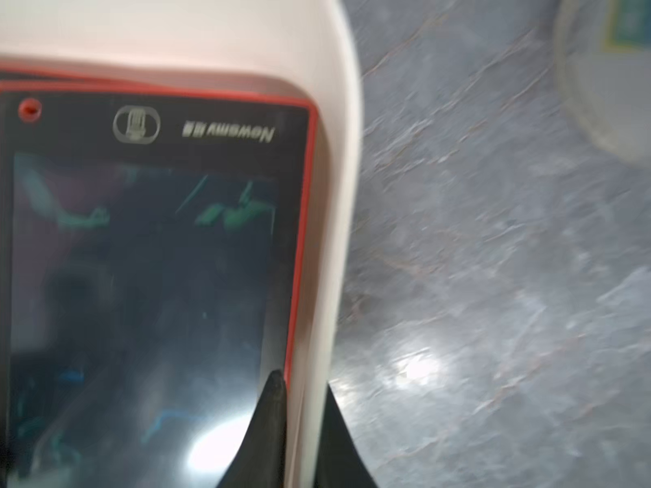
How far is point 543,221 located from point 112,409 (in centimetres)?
20.6

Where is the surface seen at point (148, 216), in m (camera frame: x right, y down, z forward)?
(-0.072, -0.010, 0.104)

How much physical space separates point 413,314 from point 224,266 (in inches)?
3.44

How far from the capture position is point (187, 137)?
3.91 inches

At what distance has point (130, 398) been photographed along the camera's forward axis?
11.8 centimetres

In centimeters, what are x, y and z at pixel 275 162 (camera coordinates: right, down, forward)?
(-2.0, -3.0, 10.5)

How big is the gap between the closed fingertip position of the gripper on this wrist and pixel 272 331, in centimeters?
2.7

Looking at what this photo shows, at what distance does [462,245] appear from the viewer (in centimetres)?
12.7

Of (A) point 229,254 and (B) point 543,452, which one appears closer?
(A) point 229,254

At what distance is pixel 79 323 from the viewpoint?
111mm

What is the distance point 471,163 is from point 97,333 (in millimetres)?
178

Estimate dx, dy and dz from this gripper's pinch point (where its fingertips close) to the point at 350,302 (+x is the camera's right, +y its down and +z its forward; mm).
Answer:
(20, -23, 36)

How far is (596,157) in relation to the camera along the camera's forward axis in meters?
0.122

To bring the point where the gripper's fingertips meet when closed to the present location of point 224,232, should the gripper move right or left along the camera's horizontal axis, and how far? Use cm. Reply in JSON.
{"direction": "left", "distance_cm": 3.3}

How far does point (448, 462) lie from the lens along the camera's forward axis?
0.135 m

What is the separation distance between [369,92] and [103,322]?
0.498 feet

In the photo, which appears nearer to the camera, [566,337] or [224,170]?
[224,170]

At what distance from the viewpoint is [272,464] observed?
61 millimetres

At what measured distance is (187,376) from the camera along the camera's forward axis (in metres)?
0.117

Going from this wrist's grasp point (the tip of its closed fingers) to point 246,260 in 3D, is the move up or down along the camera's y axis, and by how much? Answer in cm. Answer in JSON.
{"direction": "up", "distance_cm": 4.2}

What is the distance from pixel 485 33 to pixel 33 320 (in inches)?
9.00

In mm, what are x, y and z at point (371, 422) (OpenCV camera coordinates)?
(21, 80, 136)

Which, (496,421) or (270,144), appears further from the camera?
(496,421)

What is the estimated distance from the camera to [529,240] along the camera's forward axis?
0.126m
